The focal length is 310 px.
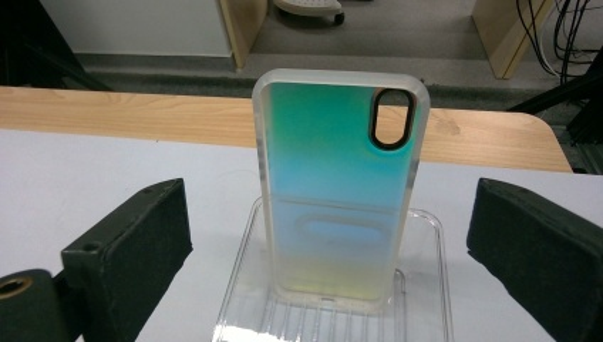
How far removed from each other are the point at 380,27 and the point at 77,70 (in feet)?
4.784

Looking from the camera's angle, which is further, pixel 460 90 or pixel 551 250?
pixel 460 90

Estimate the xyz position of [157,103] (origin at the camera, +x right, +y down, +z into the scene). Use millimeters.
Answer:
(-181, -85, 388)

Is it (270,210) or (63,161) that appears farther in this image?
(63,161)

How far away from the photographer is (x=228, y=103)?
0.377 m

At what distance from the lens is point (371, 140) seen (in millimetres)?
140

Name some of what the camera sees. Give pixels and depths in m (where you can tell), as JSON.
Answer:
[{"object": "clear rack", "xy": [334, 315]}, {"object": "phone case", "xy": [339, 193], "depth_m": 0.159}]

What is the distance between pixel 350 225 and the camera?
6.68 inches

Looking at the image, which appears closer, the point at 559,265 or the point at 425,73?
the point at 559,265

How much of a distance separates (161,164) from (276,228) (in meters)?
0.170

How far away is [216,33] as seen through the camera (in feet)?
4.438

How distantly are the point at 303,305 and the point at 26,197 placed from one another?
0.273m

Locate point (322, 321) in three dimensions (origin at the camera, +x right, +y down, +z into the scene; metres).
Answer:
(0.014, 0.097, 0.198)

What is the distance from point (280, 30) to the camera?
67.11 inches

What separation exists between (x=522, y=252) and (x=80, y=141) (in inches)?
15.02

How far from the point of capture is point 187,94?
1.420m

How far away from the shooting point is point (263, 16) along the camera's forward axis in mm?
1752

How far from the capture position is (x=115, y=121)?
1.218 feet
